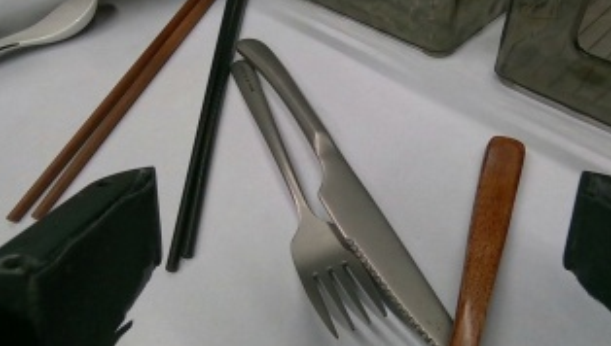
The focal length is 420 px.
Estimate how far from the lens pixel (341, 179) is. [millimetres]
About 189 millimetres.

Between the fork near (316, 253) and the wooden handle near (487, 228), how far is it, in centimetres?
Around 6.7 centimetres.

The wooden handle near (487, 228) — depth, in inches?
Approximately 6.3 inches.

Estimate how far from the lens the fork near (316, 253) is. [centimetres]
The fork near (316, 253) sits about 17.0 centimetres away.

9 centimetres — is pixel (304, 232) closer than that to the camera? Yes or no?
No.

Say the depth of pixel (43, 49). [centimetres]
About 32.2 centimetres.

